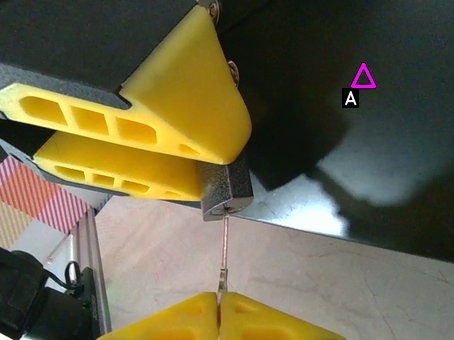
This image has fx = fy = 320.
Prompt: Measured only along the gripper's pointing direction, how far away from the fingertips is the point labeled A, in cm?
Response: 1.0 centimetres

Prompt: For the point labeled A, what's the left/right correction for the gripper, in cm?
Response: 3.3 centimetres right

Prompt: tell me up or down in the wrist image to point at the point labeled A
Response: up

